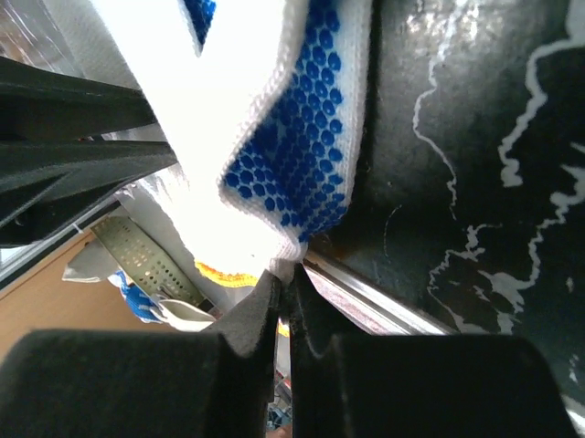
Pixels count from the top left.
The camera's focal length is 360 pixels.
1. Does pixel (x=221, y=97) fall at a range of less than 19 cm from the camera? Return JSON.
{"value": true}
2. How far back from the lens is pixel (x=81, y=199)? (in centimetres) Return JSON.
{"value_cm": 15.0}
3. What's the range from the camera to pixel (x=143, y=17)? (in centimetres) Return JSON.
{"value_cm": 9.2}
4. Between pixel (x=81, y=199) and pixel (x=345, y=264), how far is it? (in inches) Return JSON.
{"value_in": 4.4}
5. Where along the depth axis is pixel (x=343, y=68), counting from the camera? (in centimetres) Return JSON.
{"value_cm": 6.9}
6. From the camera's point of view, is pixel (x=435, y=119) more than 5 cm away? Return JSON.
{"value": true}
